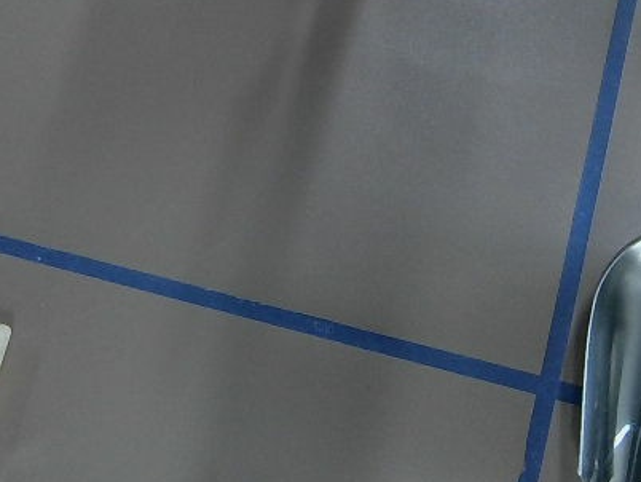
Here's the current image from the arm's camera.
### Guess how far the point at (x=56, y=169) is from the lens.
Approx. 42.6 centimeters

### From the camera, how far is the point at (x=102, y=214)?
Approx. 42.0 centimeters

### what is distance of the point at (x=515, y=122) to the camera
Approx. 41.0 centimeters

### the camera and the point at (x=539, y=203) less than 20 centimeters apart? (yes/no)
No

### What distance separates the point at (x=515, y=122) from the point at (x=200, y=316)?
Approx. 20.6 centimeters

